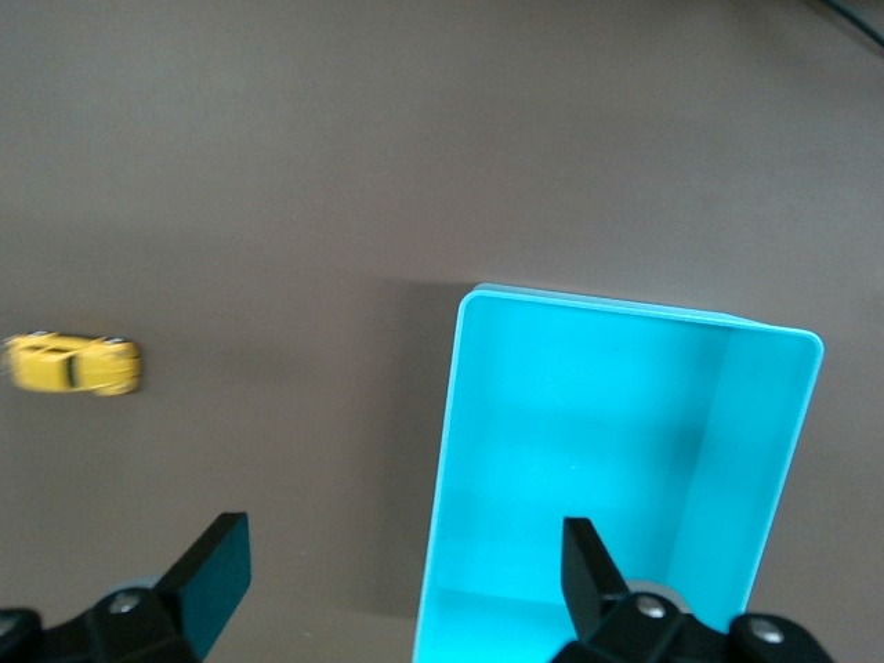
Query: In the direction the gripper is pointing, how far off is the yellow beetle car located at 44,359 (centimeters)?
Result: Looks like 27.6 cm.
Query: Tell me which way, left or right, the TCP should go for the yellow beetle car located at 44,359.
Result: Left, as far as I can tell.
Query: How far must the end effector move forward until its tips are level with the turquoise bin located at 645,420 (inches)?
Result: 11.5 in ahead.
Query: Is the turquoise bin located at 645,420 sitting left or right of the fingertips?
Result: I'd say right.
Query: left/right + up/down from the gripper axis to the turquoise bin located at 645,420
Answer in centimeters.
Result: You'd move 18.7 cm right and 5.0 cm down.
